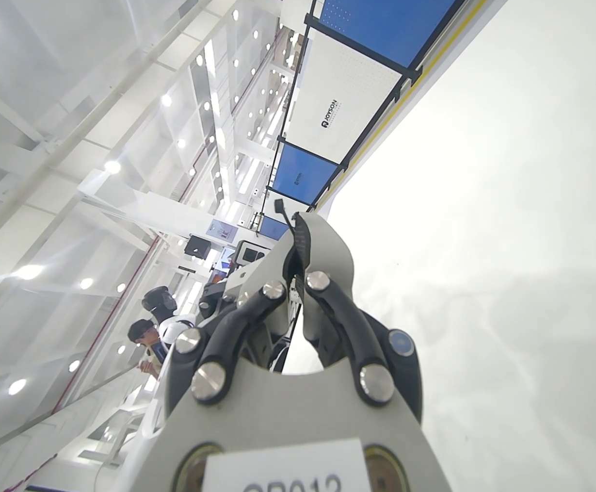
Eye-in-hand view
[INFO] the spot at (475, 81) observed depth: 0.8 feet
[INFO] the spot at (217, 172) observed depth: 24.2 feet
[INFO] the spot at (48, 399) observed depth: 19.2 feet
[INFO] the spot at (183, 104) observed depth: 19.8 feet
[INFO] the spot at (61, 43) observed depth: 13.0 feet
